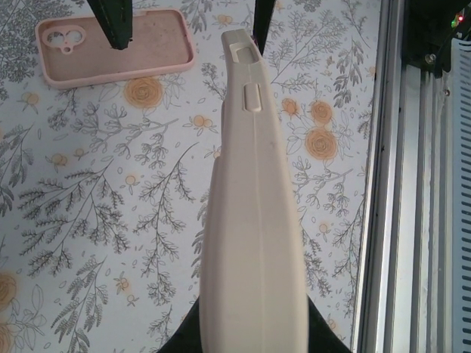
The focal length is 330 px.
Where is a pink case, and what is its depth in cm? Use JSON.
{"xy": [82, 62], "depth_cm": 33.4}
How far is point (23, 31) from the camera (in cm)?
33.1
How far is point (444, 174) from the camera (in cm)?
39.9
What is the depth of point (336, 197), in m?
0.362
